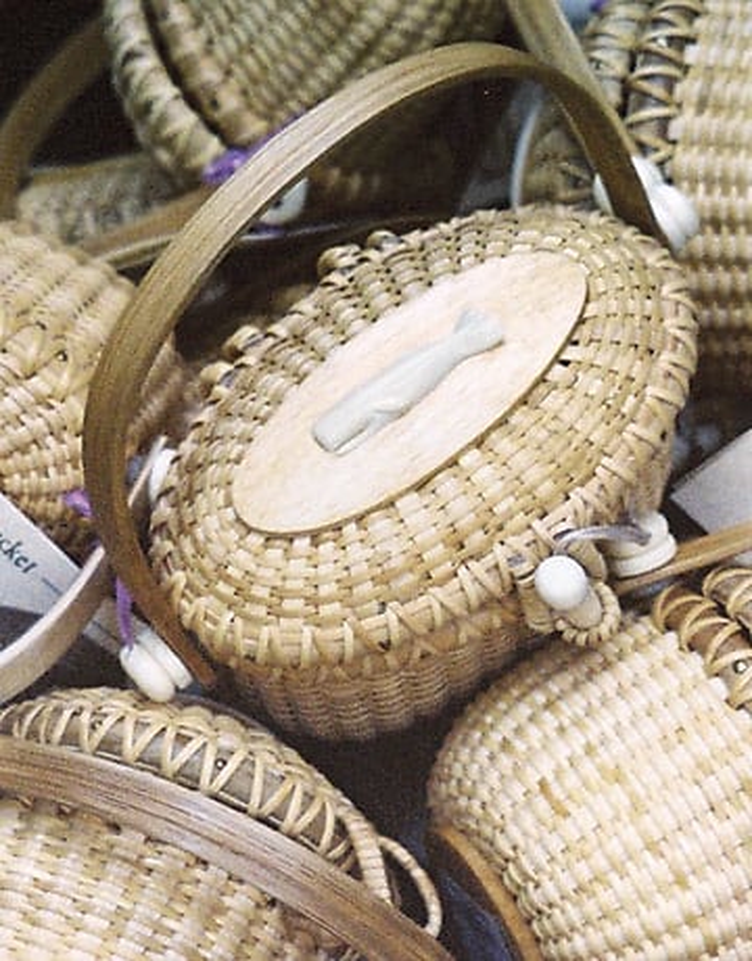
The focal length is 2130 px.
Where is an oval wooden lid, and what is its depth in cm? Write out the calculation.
Position in the image: (391, 389)
Opposite edges: (245, 519), (579, 264)
Apparent size = sqrt((579 - 245)^2 + (519 - 264)^2) = 420 px
Real size ≈ 11.7 cm
Depth = focal length * real size / apparent size = 2130 * 11.7 / 420 = 59.3 cm
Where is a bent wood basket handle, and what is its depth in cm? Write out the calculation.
Position in the image: (235, 218)
Opposite edges: (84, 469), (510, 49)
Apparent size = sqrt((510 - 84)^2 + (469 - 49)^2) = 598 px
Real size ≈ 15.5 cm
Depth = focal length * real size / apparent size = 2130 * 15.5 / 598 = 55.2 cm
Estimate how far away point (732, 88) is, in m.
0.633
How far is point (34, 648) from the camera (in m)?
0.611
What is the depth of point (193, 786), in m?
0.577
